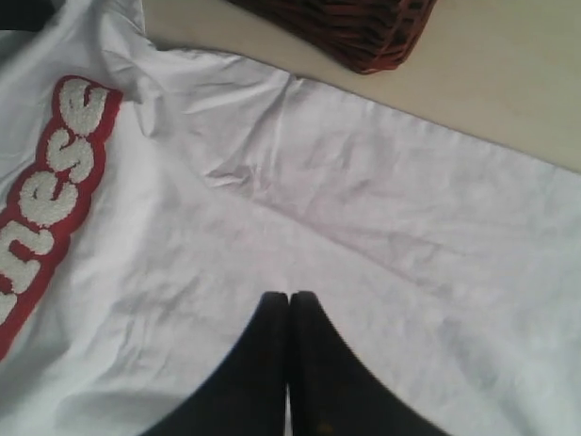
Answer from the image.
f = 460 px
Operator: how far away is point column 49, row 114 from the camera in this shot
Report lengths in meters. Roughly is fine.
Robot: Approximately 0.35 m.
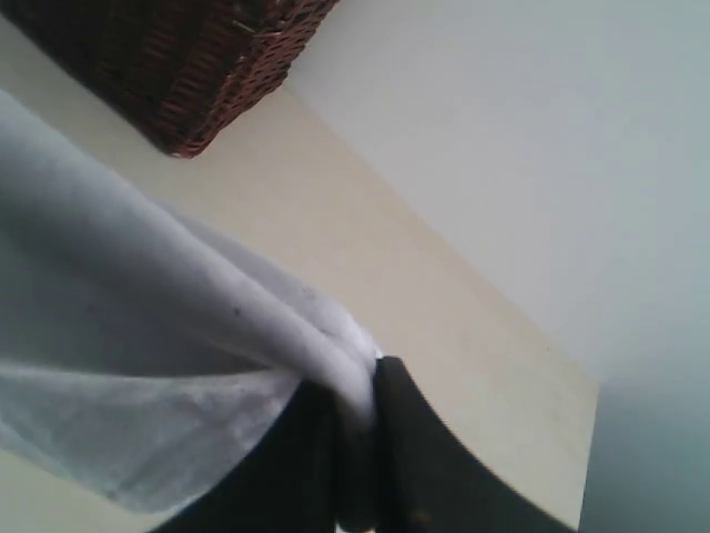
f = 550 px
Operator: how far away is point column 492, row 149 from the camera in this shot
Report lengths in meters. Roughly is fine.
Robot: Approximately 0.67 m.
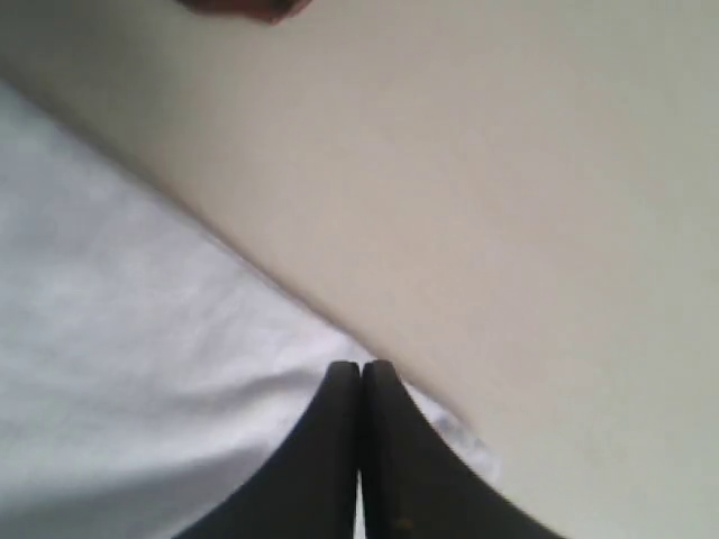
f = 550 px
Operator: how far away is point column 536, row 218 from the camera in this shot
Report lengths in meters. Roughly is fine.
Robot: Approximately 0.19 m.
